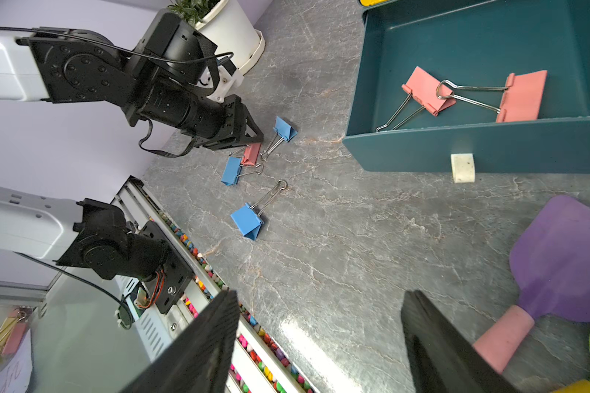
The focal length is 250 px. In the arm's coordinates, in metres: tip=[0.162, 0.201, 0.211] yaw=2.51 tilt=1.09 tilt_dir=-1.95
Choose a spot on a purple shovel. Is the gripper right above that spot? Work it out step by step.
Purple shovel: pixel (582, 257)
Going straight down, the gripper lands at: (405, 327)
Error right in the image ≈ 0.154 m
Error up in the image ≈ 0.044 m
Image right, in the arm's axes = (cos(yaw), sin(yaw)) = (cos(2.51), sin(2.51)) = (-0.807, 0.590)
Image up, in the arm's axes = (-sin(yaw), cos(yaw)) = (-0.590, -0.807)
Move = error right × image right + error up × image up = 0.154 × (-0.807, 0.590) + 0.044 × (-0.590, -0.807) = (-0.150, 0.055) m
Target = tip + move = (0.162, 0.201) + (-0.150, 0.055) = (0.012, 0.256) m
Length of the move = √((-0.150)² + 0.055²) = 0.160 m
Lined up (within 0.02 m)? 0.160 ≥ 0.02, so no
